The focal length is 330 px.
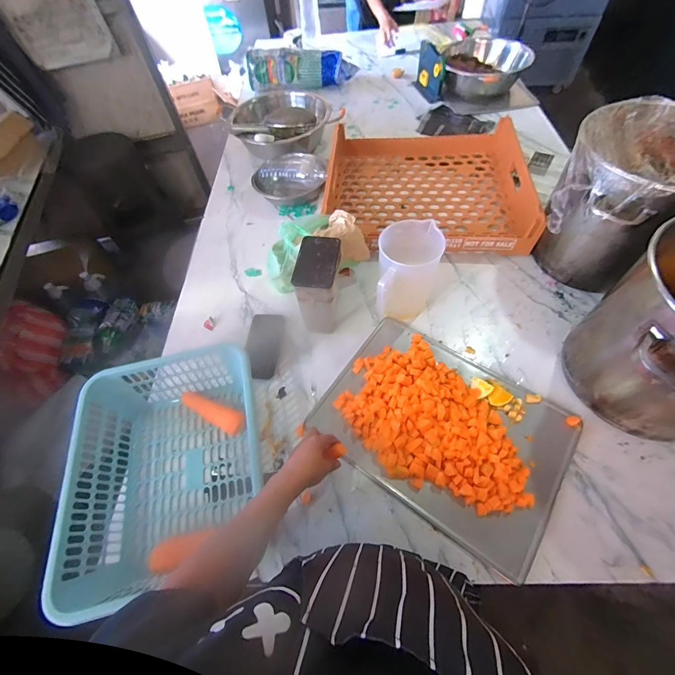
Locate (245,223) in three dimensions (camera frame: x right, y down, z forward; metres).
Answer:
(-0.289, -0.356, 1.028)

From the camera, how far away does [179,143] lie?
1.96 meters

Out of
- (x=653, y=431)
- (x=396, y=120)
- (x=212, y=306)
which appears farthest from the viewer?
(x=396, y=120)

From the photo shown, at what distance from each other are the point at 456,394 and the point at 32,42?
7.040ft

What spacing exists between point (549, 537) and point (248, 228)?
1.03 meters

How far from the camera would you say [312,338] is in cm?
78.3

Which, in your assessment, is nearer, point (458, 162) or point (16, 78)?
point (458, 162)

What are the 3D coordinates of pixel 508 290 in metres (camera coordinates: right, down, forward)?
(0.426, -0.117, 0.820)

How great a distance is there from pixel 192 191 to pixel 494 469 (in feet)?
7.41

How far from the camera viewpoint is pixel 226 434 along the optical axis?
2.250 ft

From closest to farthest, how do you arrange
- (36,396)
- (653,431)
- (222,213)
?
1. (653,431)
2. (222,213)
3. (36,396)

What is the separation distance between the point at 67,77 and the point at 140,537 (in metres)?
1.89

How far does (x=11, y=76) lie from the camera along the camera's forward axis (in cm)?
136.7

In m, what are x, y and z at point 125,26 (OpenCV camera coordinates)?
(-0.956, -1.405, 1.481)

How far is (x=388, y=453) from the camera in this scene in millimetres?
622

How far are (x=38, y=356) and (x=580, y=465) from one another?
1.92 m

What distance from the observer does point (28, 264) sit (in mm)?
1386

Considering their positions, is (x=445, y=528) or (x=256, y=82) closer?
(x=445, y=528)

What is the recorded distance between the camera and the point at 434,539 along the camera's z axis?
569 mm

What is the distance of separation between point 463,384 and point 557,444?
0.646 ft

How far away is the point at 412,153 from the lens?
1133 mm

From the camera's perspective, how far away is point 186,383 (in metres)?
0.69

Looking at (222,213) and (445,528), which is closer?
(445,528)
